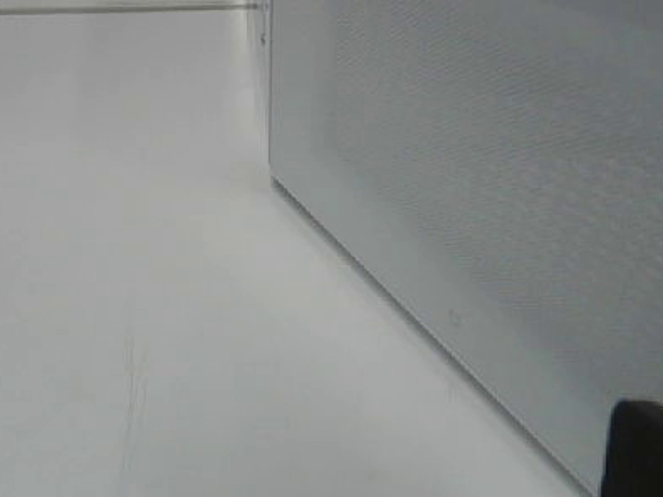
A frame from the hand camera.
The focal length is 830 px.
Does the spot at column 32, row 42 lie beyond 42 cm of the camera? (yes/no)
Yes

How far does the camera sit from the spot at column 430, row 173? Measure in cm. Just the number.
39.7

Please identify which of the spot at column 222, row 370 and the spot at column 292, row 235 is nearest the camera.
spot at column 222, row 370

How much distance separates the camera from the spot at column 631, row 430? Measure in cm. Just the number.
11.6

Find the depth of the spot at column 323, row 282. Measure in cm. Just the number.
48.4

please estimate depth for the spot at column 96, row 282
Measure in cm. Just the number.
47.6

